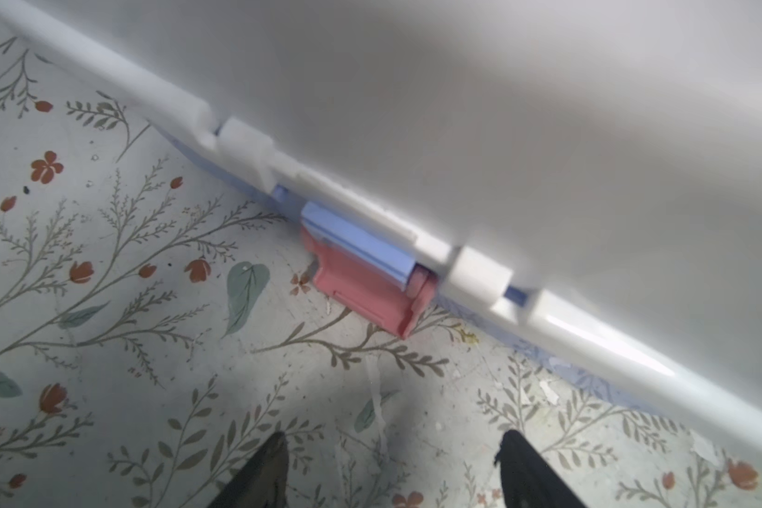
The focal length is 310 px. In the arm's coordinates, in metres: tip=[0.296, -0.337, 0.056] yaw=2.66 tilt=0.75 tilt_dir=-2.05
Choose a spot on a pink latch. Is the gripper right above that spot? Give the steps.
Pink latch: pixel (348, 279)
Going straight down, the gripper lands at: (391, 426)
Error right in the picture ≈ -0.018 m
Error up in the picture ≈ 0.057 m
Picture right, in the arm's axes = (cos(yaw), sin(yaw)) = (cos(2.66), sin(2.66)) = (-0.886, 0.463)
Picture up, in the arm's axes = (-sin(yaw), cos(yaw)) = (-0.463, -0.886)
Move = error right × picture right + error up × picture up = -0.018 × (-0.886, 0.463) + 0.057 × (-0.463, -0.886) = (-0.010, -0.059) m
New position = tip + move = (0.296, -0.337) + (-0.010, -0.059) = (0.286, -0.396) m
Length of the move = √((-0.010)² + (-0.059)²) = 0.060 m
Lined up (within 0.02 m)? 0.060 ≥ 0.02, so no
